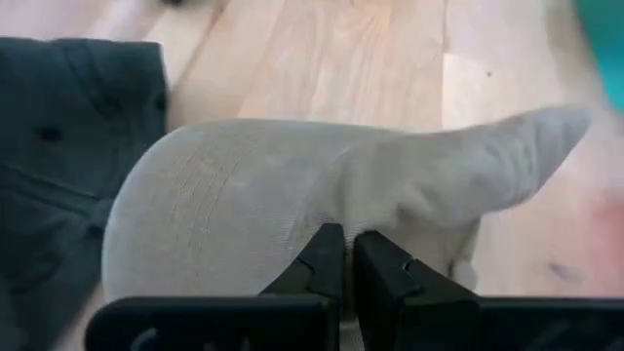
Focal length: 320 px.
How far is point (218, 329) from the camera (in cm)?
3.7
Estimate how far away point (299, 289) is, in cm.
6.2
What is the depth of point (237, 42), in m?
0.251
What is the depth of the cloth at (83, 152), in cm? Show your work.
Physical span ≈ 13.4 cm
Endpoints: (83, 40), (83, 301)
Span in the image = 301 - 40 = 261 px
Depth = focal length * physical span / span in the image = 320 * 13.4 / 261 = 16.4 cm
